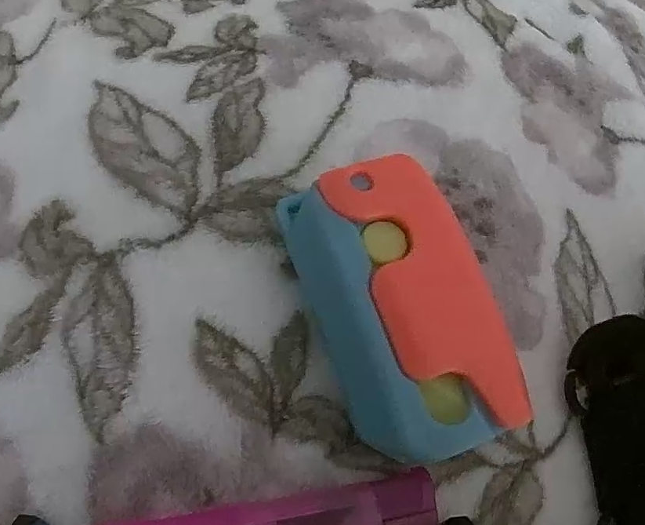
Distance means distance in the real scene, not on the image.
**Question:** Can you estimate how far the spot at (502, 424) is from the spot at (78, 222)?
**Answer:** About 11.8 cm

**Question:** how far is it the spot at (381, 199) to the spot at (130, 45)
**Answer:** About 10.5 cm

**Question:** depth from camera for the spot at (191, 148)
**Answer:** About 13.3 cm

**Question:** Depth reading at the spot at (56, 231)?
**Answer:** About 11.8 cm

**Question:** distance from the spot at (48, 471) to the spot at (56, 231)?
**Answer:** About 6.5 cm

**Question:** Where along the depth axis is the spot at (48, 471), counting from the camera?
**Answer:** About 9.4 cm

**Question:** Guess how far the spot at (130, 45) is from the lens.
**Answer:** About 14.7 cm

